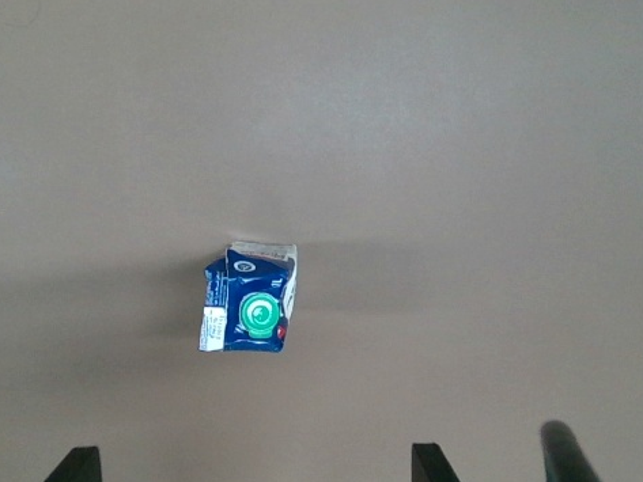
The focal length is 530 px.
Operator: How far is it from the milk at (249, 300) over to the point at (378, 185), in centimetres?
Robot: 25.7
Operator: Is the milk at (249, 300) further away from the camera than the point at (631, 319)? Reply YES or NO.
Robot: NO.
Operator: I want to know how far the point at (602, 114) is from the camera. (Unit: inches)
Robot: 24.6
